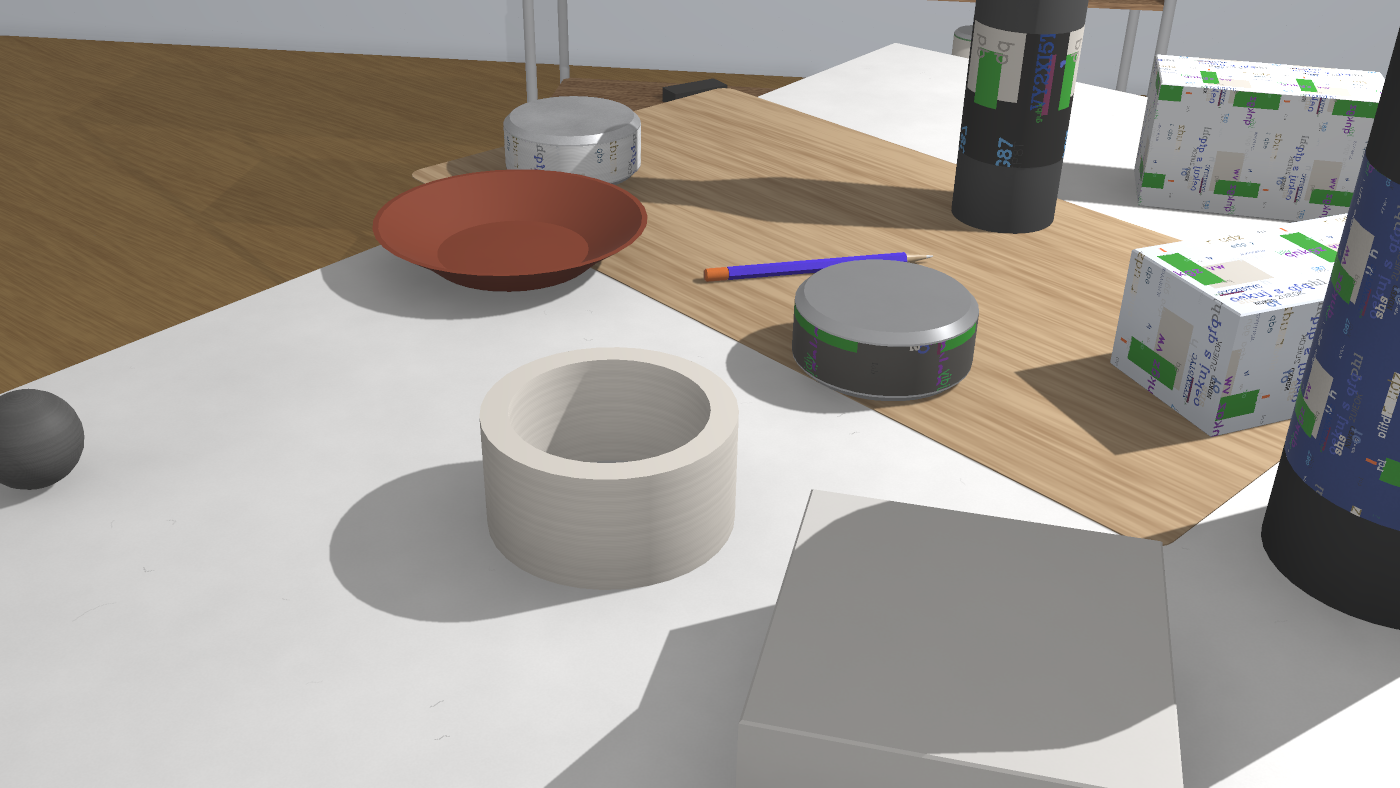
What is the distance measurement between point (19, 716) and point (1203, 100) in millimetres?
674

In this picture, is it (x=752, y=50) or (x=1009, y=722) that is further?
(x=752, y=50)

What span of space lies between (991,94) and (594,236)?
0.763 feet

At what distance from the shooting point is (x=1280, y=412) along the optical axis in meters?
0.597

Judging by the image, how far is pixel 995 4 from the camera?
724 mm

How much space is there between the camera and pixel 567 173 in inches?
30.94

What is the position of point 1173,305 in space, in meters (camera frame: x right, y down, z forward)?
(0.208, -0.039, 0.595)

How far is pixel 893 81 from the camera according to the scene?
103.0cm

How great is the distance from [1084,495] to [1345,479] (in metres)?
0.105

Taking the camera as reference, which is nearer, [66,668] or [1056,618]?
[1056,618]

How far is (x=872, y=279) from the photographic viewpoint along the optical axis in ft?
2.097

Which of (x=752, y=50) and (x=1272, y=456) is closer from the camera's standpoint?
(x=1272, y=456)

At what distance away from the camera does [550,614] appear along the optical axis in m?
0.478

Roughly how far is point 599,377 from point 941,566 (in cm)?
17.6

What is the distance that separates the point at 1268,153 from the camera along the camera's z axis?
787 mm

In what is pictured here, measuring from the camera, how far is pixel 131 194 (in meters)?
3.223

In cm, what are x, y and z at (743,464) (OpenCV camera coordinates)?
(1.8, 2.9, 56.4)
